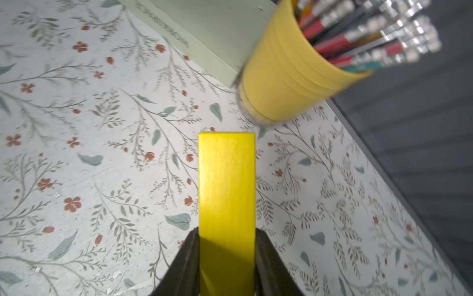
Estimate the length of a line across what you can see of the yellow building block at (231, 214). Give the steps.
True span ≈ 2.8 cm
Opposite edges: (199, 214), (255, 214)
Span in the image = 255 − 199 = 56 px
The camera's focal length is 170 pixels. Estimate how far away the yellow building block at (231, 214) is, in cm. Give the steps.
Distance = focal length × true span ÷ span in the image = 170 × 2.8 ÷ 56 = 8.5 cm
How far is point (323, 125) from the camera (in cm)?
33.7
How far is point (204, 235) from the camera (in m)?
0.082
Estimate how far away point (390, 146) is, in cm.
35.5
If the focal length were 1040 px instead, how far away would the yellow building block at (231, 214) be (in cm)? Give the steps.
Distance = focal length × true span ÷ span in the image = 1040 × 2.8 ÷ 56 = 52.0 cm
